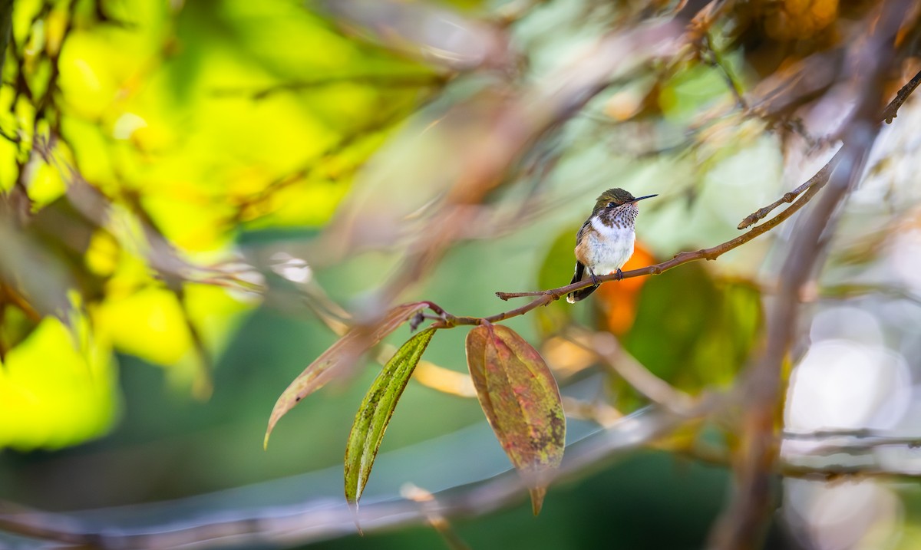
(1) How wide is the hummingbird, for grasping purposes?
A) 1.6 centimetres
B) 0.8 centimetres
C) 6.8 centimetres
D) 3.3 centimetres
Solution: D) 3.3 centimetres
(2) Would you say the red-tinged leaf at <519, 402> or the hummingbird is farther from the camera?
A) the red-tinged leaf
B) the hummingbird
Solution: B) the hummingbird
(3) wondering how long the red-tinged leaf at <519, 402> is
A) 2.2 centimetres
B) 15.6 centimetres
C) 4.2 centimetres
D) 8.1 centimetres
Solution: D) 8.1 centimetres
